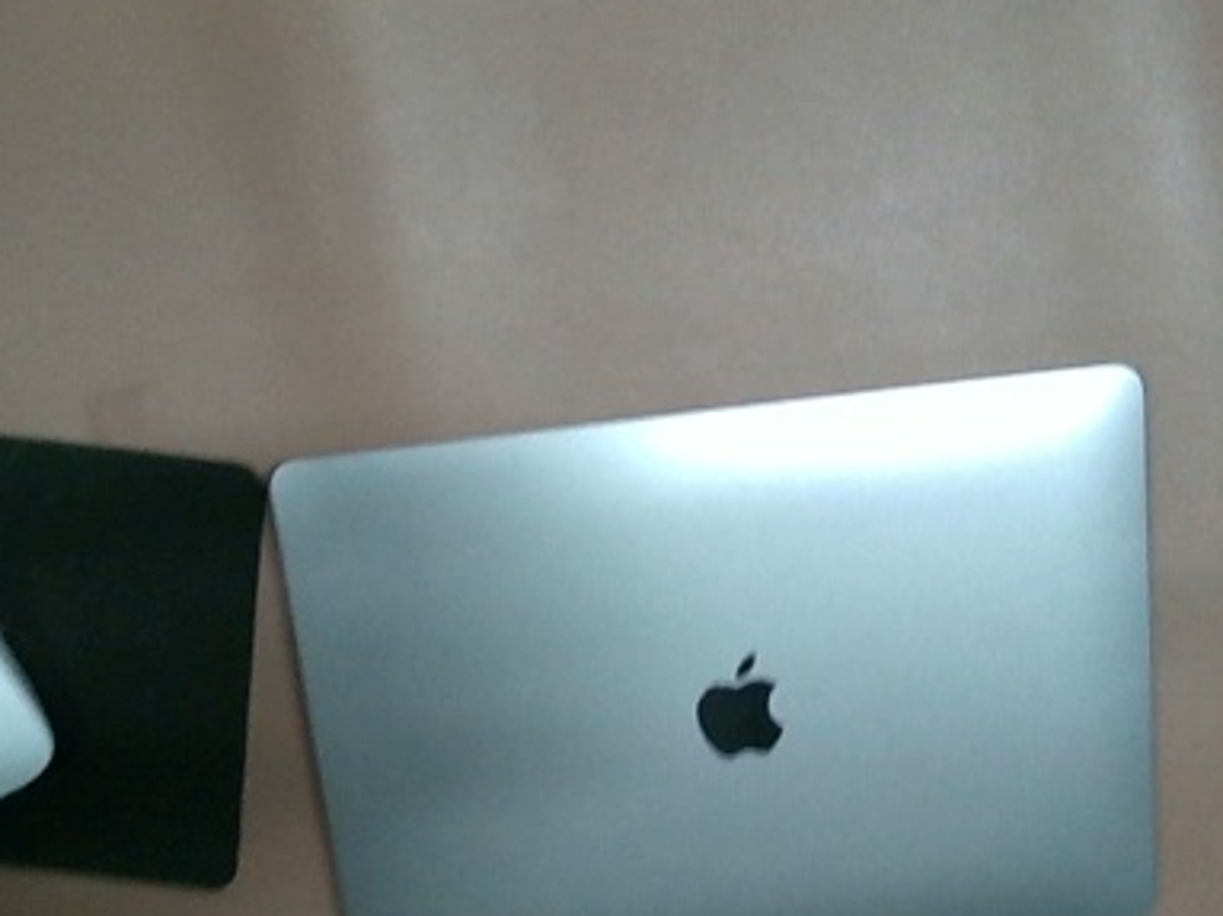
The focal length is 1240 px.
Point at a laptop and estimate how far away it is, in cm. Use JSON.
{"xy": [752, 684], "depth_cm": 44.6}
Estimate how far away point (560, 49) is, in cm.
40.6
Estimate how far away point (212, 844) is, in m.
0.459
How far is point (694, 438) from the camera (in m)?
0.429
